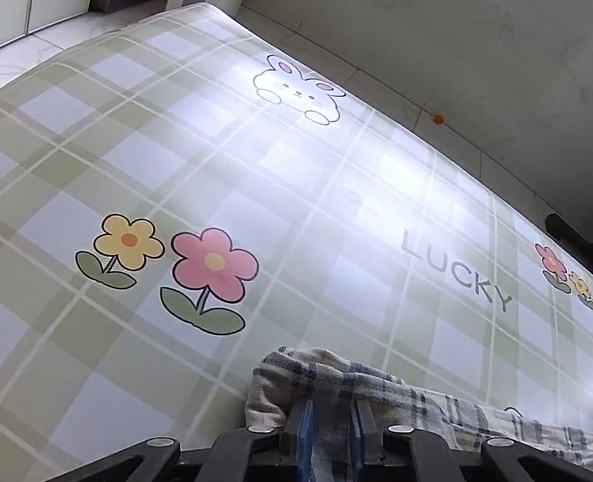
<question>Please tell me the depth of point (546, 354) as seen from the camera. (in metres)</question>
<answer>approx. 0.285 metres</answer>
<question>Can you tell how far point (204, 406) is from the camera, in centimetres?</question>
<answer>approx. 16.8 centimetres</answer>
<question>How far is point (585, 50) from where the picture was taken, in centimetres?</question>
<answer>approx. 136.3 centimetres</answer>
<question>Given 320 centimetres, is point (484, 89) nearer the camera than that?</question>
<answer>yes</answer>
